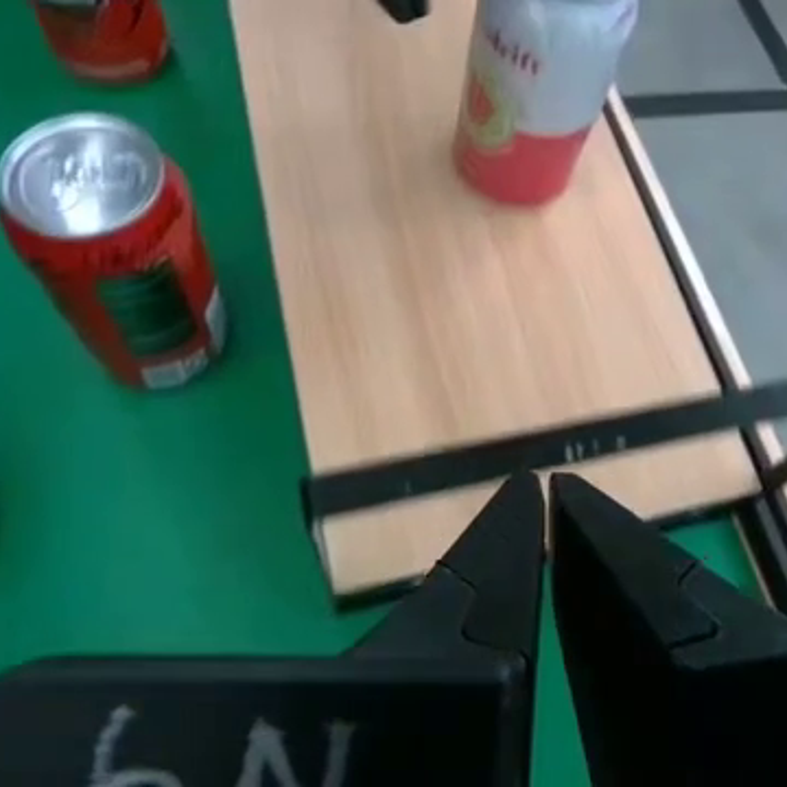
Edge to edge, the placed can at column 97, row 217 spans 0.063 meters.
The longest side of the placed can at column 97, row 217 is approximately 0.120 meters.
